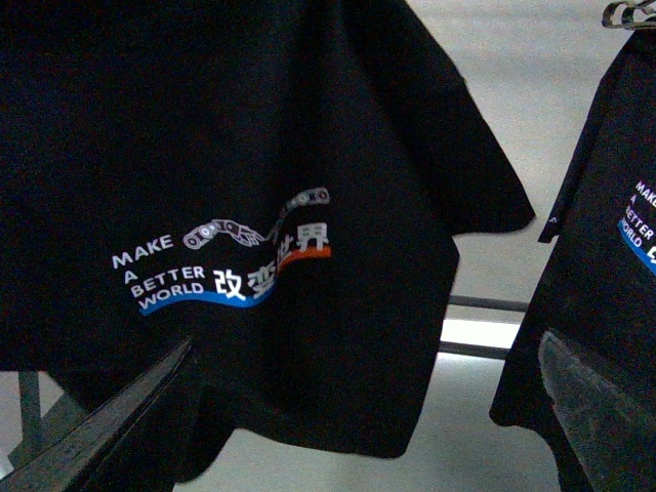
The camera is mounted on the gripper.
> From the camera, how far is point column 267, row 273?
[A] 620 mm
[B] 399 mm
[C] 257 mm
[B]
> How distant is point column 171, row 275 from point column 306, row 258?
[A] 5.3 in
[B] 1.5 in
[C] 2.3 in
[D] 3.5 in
[A]
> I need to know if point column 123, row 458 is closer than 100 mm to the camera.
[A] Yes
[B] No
[A]
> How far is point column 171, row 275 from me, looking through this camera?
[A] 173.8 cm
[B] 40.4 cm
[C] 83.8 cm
[B]
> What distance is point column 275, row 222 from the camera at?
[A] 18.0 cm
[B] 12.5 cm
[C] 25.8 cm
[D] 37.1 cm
[D]
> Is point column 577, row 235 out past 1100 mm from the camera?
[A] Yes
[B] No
[B]
